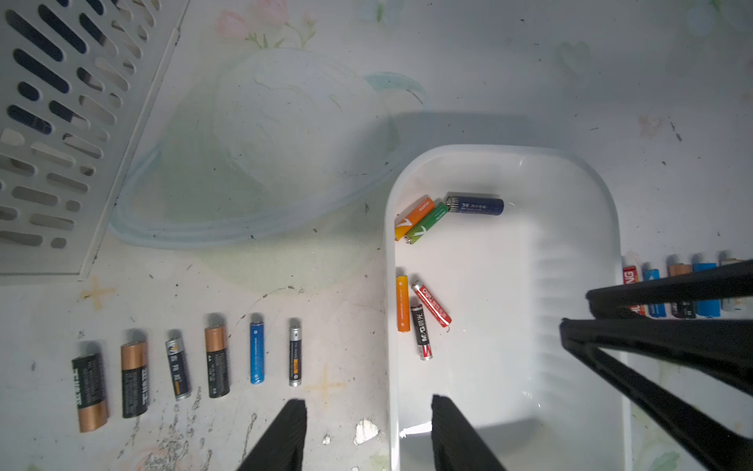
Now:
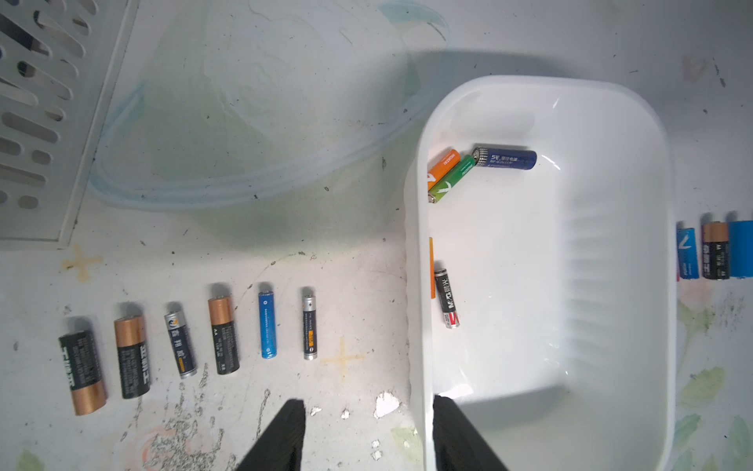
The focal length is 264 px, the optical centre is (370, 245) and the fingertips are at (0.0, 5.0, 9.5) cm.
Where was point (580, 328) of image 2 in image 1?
[550, 363]
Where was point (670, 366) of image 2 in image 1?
[625, 403]
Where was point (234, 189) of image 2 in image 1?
[234, 230]
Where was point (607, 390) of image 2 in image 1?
[576, 425]
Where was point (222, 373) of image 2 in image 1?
[213, 397]
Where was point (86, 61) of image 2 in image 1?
[116, 127]
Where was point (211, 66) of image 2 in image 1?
[219, 127]
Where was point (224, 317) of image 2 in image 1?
[218, 345]
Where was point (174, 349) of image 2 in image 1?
[172, 373]
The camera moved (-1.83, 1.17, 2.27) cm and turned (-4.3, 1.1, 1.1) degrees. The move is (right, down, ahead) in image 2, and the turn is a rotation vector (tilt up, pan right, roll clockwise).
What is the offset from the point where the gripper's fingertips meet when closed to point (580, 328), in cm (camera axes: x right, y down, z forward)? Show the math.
Match in image 1: (550, 363)
Lens distortion: small
Without the rotation = (550, 363) rotated by (4.3, -1.1, -1.1) degrees = (540, 335)
Disparity in x = 540 - 580 = -40 px
Pixels from centre = 540 - 370 = 170 px
Depth = (focal length * move right - pixels from centre * move ahead) / disparity = (264 * (-1.83) - 170 * 2.27) / (-40) = (-483.12 - 385.9) / (-40) = -869.02 / (-40) = 21.7 cm
Right of the camera ≈ 17.3 cm
Down from the camera ≈ 6.3 cm
From the fingertips = (right, down, depth) - fingertips = (17.3, 6.3, 21.7) - (0.0, 5.0, 9.5) = (17.3, 1.3, 12.2) cm
Is that point where the fingertips would close? no
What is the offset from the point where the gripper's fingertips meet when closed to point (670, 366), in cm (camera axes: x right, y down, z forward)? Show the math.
Match in image 1: (625, 403)
Lens distortion: small
Without the rotation = (625, 403) rotated by (4.3, -1.1, -1.1) degrees = (608, 370)
Disparity in x = 608 - 670 = -62 px
Pixels from centre = 608 - 370 = 238 px
Depth = (focal length * move right - pixels from centre * move ahead) / disparity = (264 * (-1.83) - 238 * 2.27) / (-62) = (-483.12 - 540.26) / (-62) = -1023.38 / (-62) = 16.5 cm
Right of the camera ≈ 18.9 cm
Down from the camera ≈ 7.0 cm
From the fingertips = (right, down, depth) - fingertips = (18.9, 7.0, 16.5) - (0.0, 5.0, 9.5) = (18.9, 2.0, 7.0) cm
Is that point where the fingertips would close? no
